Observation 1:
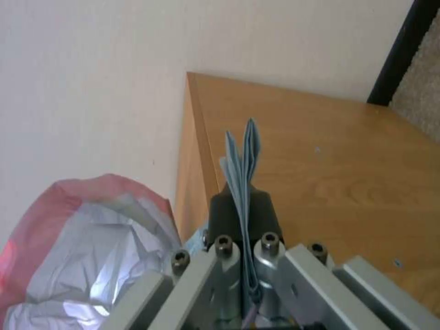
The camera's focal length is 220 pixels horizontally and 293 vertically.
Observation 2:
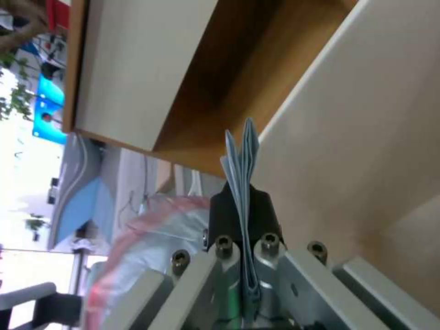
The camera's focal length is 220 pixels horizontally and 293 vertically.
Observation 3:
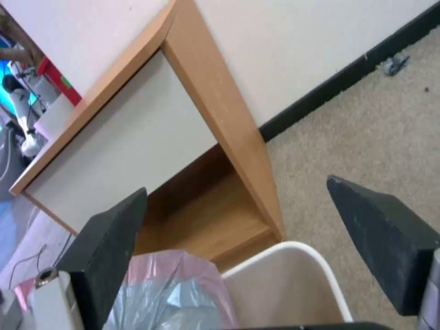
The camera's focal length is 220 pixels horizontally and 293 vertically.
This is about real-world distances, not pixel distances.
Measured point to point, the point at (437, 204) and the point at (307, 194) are 256 millimetres apart.
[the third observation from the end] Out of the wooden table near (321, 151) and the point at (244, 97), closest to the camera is the wooden table near (321, 151).
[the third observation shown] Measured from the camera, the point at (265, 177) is 617 millimetres away.
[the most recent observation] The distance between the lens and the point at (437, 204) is 429 millimetres.
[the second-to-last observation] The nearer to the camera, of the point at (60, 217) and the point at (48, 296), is the point at (48, 296).
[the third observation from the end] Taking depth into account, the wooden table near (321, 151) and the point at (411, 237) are 121 millimetres apart.
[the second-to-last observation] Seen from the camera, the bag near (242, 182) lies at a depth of 121 millimetres.
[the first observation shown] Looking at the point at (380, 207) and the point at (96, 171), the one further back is the point at (96, 171).
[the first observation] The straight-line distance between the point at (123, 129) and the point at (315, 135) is 346 millimetres.
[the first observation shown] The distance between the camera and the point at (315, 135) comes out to 336 millimetres.
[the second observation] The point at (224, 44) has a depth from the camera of 705 millimetres.
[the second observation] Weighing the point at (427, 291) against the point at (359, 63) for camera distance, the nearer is the point at (359, 63).
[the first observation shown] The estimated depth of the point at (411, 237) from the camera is 231 millimetres.
